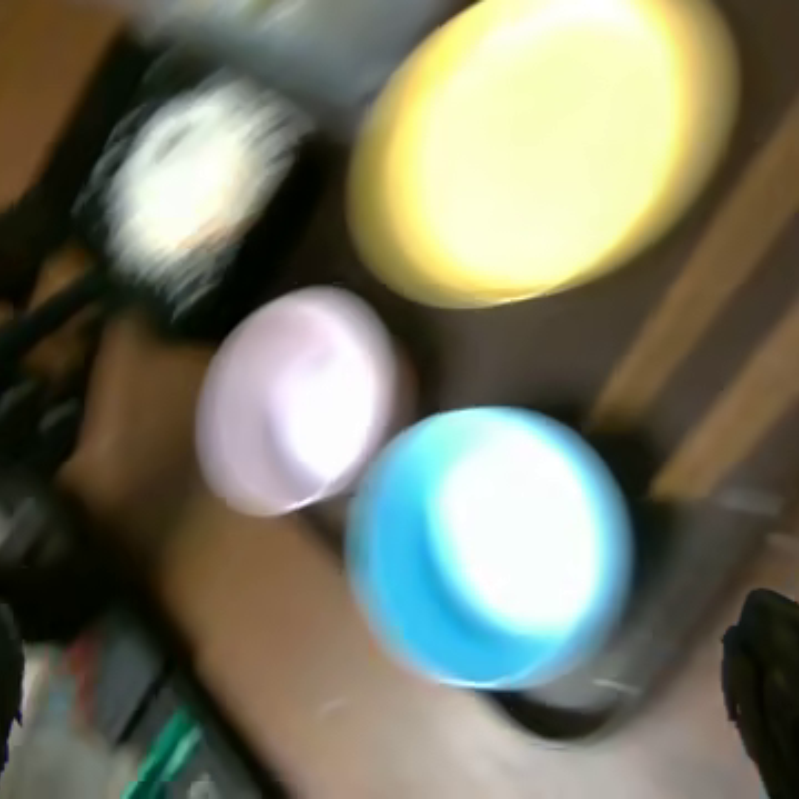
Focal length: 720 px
Q1. Can you confirm the blue bowl at (491, 544) lies to the right of the end effector?
A1. yes

Q2. Along the tool's pointing axis, how far past the tip is the blue bowl at (491, 544)? No need to be exact. Write numbers in words.
A2. two hundred twenty-one millimetres

